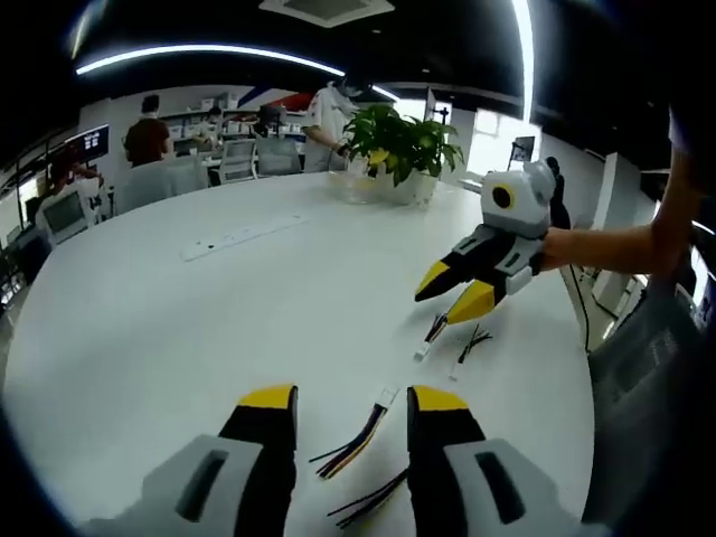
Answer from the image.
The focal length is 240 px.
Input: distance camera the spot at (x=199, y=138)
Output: About 2.88 m
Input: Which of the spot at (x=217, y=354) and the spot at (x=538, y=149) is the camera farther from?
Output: The spot at (x=538, y=149)
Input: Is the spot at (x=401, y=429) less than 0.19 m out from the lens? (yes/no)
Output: Yes
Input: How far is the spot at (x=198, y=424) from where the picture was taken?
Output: About 0.12 m
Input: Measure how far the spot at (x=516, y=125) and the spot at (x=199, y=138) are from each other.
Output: About 6.58 m
